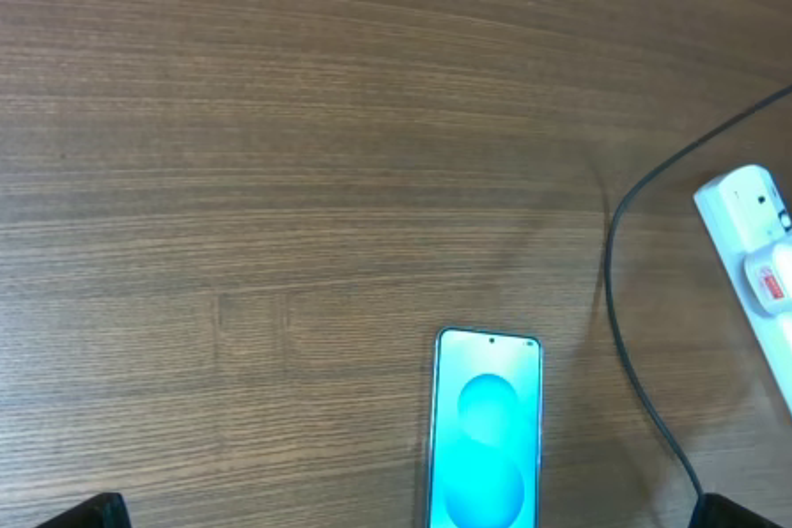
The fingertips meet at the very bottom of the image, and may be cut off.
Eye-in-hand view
1. lateral offset of the phone from the gripper fingers?
A. left: 1.5 inches
B. right: 1.5 inches
B
2. So how far away from us is the phone in this picture?
A. 6.0 inches
B. 4.0 inches
C. 13.3 inches
D. 8.9 inches
C
